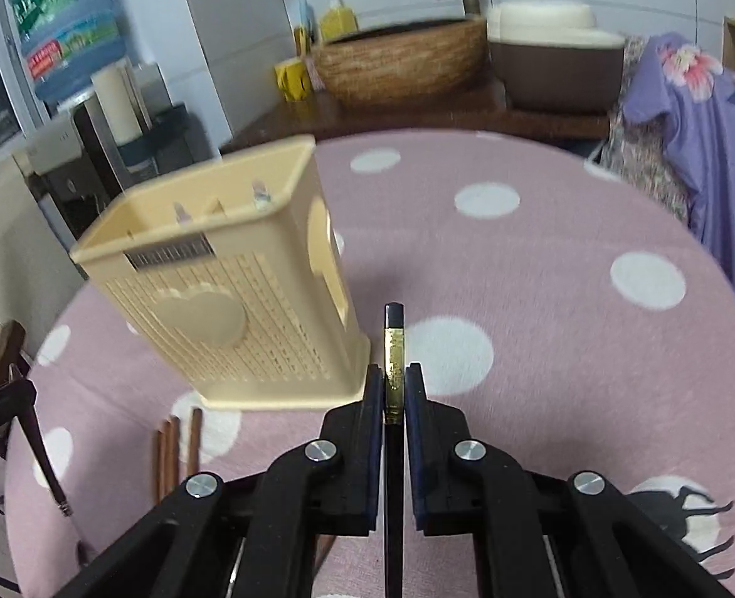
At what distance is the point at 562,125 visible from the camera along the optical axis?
20.61 inches

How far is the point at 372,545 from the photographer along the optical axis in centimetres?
18.3

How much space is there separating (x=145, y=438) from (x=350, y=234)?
27.9 cm

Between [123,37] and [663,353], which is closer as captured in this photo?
[663,353]

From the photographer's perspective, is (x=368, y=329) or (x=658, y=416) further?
(x=368, y=329)

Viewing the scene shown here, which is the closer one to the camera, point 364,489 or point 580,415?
point 364,489

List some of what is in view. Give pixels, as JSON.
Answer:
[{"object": "gold band", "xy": [394, 350]}]

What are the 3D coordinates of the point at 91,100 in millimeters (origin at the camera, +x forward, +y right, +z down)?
(570, -587, -397)

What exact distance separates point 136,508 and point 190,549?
0.836 feet

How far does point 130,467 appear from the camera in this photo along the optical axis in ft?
0.807

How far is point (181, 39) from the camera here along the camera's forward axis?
0.655 metres

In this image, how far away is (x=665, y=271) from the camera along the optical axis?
25.7 cm

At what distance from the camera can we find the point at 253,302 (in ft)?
0.602

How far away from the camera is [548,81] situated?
18.56 inches

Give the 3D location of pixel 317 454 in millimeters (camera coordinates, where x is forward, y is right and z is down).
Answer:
(74, -11, 32)

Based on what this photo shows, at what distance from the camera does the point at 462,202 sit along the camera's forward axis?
1.282ft

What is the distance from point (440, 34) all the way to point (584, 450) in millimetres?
651

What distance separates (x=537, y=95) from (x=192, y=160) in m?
0.841
